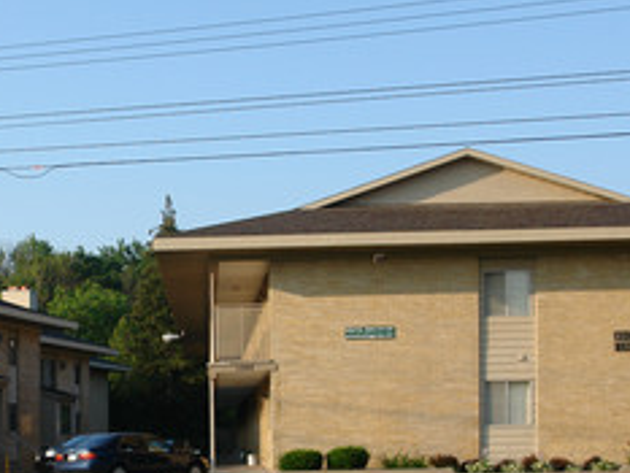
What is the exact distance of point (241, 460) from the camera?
5034 centimetres

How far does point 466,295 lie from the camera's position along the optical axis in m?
32.7

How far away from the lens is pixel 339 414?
31880 mm

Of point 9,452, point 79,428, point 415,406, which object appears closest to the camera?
point 415,406

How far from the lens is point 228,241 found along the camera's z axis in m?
31.0

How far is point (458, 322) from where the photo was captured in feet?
107

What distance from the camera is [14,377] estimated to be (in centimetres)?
4875

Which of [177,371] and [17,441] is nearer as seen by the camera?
[17,441]

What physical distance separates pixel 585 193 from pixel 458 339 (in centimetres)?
642

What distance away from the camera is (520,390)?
3279 centimetres

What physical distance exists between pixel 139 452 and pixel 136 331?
39940mm

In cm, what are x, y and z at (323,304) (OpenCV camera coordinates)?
(19, 180, 3233)

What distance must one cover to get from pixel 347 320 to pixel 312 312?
0.94m

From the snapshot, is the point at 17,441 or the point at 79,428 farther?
the point at 79,428

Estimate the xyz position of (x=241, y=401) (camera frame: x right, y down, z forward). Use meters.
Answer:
(-3.26, 7.42, 54.09)

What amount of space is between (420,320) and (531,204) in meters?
5.54

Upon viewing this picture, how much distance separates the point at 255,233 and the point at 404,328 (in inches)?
186

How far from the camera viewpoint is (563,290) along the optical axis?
33032 mm

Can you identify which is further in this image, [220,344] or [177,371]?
[177,371]

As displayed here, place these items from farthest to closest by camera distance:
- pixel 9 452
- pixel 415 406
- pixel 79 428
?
1. pixel 79 428
2. pixel 9 452
3. pixel 415 406

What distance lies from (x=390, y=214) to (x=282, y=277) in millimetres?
3796

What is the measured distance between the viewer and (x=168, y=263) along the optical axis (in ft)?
111

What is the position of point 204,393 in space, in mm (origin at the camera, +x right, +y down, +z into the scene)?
(-6453, 9188, 70281)
